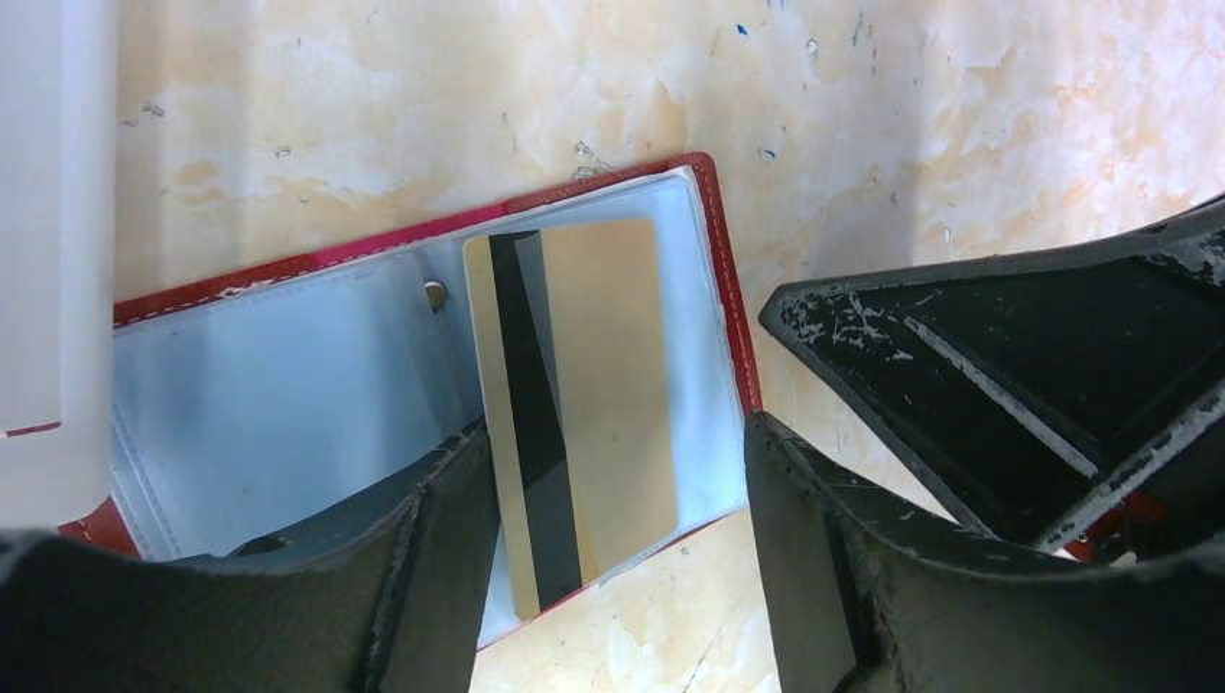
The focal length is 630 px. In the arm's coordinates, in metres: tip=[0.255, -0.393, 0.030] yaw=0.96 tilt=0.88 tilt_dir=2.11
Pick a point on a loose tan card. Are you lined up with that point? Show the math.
Loose tan card: at (607, 361)
Where the gripper would land, going straight down: (619, 425)
Gap right in the picture ≈ -0.004 m
Gap up in the picture ≈ 0.016 m
Picture right, in the arm's axes = (cos(yaw), sin(yaw)) = (cos(0.96), sin(0.96)) = (0.574, 0.819)
Picture up, in the arm's axes = (-sin(yaw), cos(yaw)) = (-0.819, 0.574)
Move = gap right * picture right + gap up * picture up = -0.004 * (0.574, 0.819) + 0.016 * (-0.819, 0.574) = (-0.015, 0.006) m
Target = tip + move = (0.255, -0.393) + (-0.015, 0.006) = (0.240, -0.387) m
Length of the move = sqrt((-0.015)^2 + 0.006^2) = 0.016 m
Lined up (within 0.02 m)? 0.016 < 0.02, so yes
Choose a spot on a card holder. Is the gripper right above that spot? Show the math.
Card holder: at (289, 376)
Where the gripper would land, going straight down: (619, 425)
Gap right in the picture ≈ -0.071 m
Gap up in the picture ≈ 0.014 m
Picture right, in the arm's axes = (cos(yaw), sin(yaw)) = (cos(0.96), sin(0.96)) = (0.574, 0.819)
Picture up, in the arm's axes = (-sin(yaw), cos(yaw)) = (-0.819, 0.574)
Move = gap right * picture right + gap up * picture up = -0.071 * (0.574, 0.819) + 0.014 * (-0.819, 0.574) = (-0.052, -0.050) m
Target = tip + move = (0.255, -0.393) + (-0.052, -0.050) = (0.203, -0.443) m
Length of the move = sqrt((-0.052)^2 + (-0.050)^2) = 0.072 m
Lined up (within 0.02 m)? 0.072 >= 0.02, so no
